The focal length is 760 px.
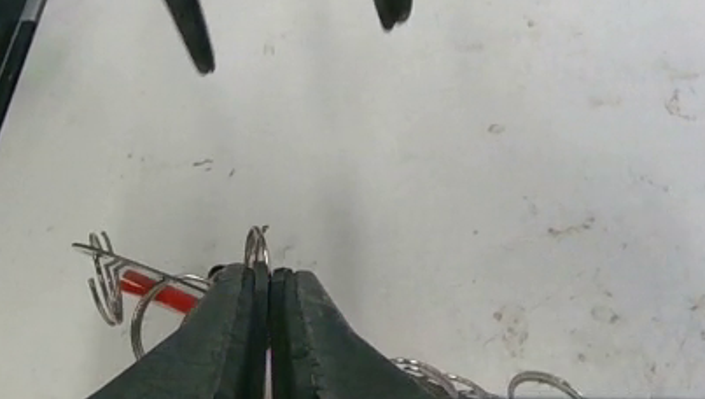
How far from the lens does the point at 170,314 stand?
28.6 cm

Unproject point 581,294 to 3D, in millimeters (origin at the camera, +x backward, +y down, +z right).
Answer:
(-278, 34, 81)

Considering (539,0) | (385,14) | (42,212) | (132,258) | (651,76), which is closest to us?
(385,14)

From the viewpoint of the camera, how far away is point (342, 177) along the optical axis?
326 millimetres

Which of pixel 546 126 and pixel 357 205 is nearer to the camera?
pixel 357 205

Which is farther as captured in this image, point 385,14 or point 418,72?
point 418,72

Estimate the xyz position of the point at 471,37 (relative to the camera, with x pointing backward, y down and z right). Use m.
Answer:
(-0.382, -0.080, 0.058)

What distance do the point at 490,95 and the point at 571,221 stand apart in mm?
78

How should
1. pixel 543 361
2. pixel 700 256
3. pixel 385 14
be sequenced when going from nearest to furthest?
pixel 385 14, pixel 543 361, pixel 700 256

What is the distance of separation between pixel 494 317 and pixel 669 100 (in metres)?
0.137

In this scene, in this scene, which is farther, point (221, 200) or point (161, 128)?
point (161, 128)

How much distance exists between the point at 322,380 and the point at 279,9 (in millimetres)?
349

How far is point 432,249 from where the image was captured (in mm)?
297

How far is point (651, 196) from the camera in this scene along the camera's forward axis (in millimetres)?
305

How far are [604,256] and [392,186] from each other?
8.6cm

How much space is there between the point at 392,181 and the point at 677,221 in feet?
0.360

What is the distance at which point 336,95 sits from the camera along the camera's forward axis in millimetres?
362

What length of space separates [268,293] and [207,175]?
20.6 cm

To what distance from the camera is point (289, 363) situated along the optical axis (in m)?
0.098

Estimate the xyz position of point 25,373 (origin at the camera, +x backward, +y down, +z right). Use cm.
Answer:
(-27.3, 6.5, -12.2)

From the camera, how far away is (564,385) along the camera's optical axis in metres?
0.256

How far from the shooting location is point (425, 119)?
345 mm

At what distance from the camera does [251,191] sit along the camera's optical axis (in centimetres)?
32.5
